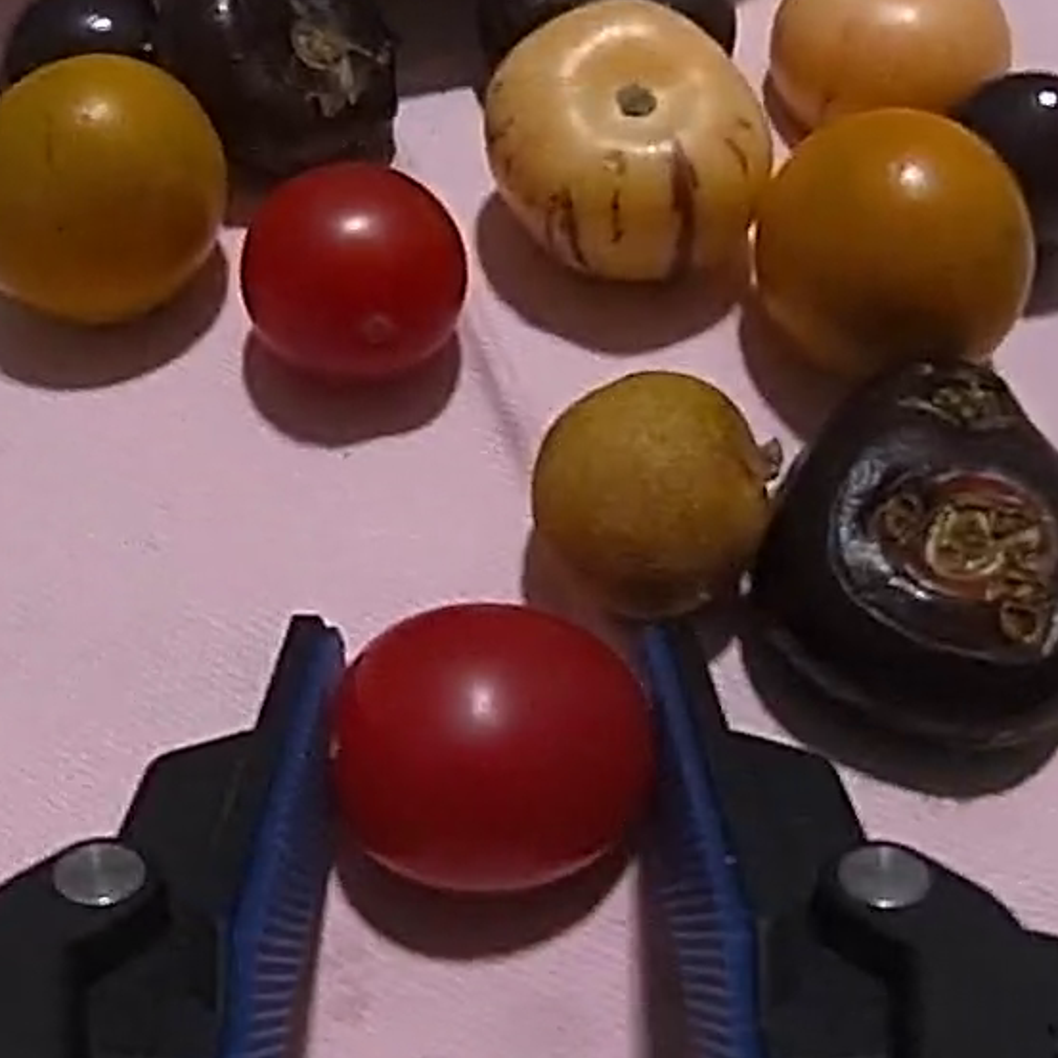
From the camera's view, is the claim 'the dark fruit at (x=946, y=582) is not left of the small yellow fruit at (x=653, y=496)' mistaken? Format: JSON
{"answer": "no"}
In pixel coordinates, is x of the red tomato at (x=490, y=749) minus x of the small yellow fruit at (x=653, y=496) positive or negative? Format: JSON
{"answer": "negative"}
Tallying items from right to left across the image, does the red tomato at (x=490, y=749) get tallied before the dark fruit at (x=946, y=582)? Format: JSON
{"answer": "no"}
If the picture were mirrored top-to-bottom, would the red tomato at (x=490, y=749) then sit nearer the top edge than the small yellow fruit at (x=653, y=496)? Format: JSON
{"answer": "yes"}
